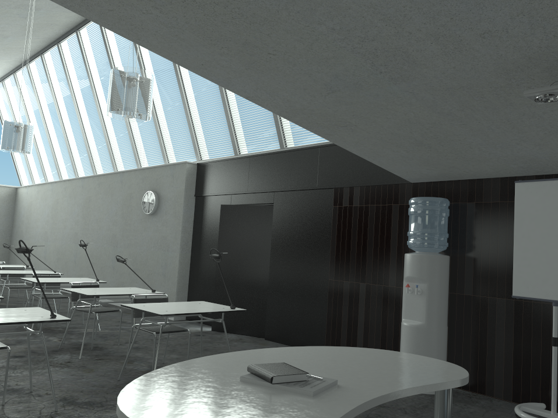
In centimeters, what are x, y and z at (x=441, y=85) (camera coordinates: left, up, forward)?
(-100, 76, 319)

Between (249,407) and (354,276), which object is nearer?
(249,407)

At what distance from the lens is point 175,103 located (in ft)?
27.8

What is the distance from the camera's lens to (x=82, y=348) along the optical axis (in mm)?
5265

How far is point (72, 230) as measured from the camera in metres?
11.4

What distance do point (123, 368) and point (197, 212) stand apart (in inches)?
157

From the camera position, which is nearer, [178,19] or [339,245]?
[178,19]

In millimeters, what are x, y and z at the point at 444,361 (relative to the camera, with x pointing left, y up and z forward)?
(-783, -727, 2462)

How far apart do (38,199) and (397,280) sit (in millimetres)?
10708

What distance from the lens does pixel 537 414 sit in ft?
13.1

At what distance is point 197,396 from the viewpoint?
170 cm

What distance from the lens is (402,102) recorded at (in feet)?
11.5

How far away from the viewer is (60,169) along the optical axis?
12.6 meters

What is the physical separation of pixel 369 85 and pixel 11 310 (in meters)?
3.12

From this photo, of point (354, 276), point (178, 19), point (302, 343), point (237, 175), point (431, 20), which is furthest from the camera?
point (237, 175)

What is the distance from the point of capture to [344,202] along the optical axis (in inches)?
239

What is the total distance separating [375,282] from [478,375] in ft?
4.55

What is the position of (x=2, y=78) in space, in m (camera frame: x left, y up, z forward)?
(7.33, 3.45, 13.62)

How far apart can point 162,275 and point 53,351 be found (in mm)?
3029

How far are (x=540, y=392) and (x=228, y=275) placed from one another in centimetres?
417

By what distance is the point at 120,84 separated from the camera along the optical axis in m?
4.11

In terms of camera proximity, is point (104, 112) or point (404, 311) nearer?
point (404, 311)

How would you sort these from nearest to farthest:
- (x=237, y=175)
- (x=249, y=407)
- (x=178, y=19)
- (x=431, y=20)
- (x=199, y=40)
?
(x=249, y=407) < (x=431, y=20) < (x=178, y=19) < (x=199, y=40) < (x=237, y=175)
